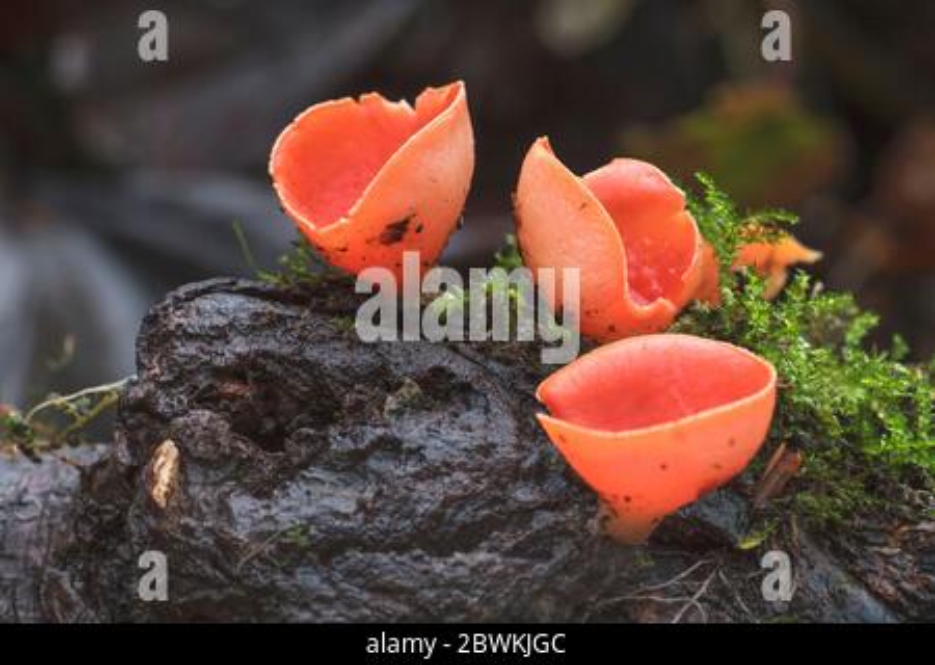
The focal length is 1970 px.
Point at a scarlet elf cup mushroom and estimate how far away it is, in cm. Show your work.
Position in the image: (657, 422)
Edges: (559, 449), (773, 389)
Size in pixels = sqrt((773 - 559)**2 + (449 - 389)**2) = 222 px
Actual size ~ 3.3 cm
Depth = focal length * actual size / size in pixels = 1970 * 3.3 / 222 = 29.3 cm
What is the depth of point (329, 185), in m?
0.334
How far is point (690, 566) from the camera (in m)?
0.308
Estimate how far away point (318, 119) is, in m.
0.331
